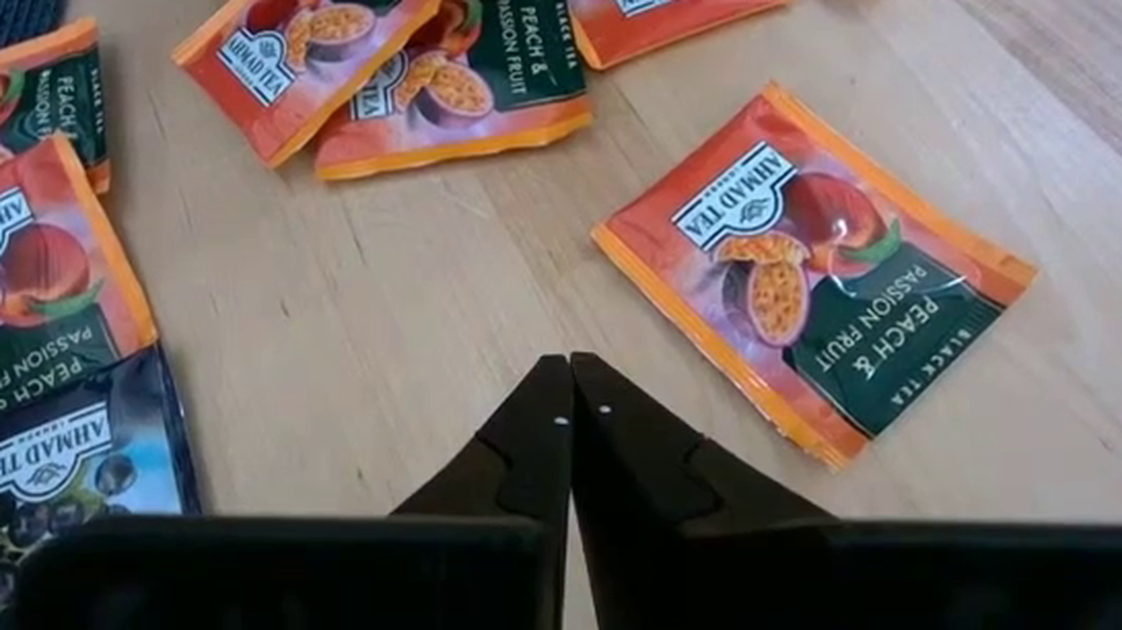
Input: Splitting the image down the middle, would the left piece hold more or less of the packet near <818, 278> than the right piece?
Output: less
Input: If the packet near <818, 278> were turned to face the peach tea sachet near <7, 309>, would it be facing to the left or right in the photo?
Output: left
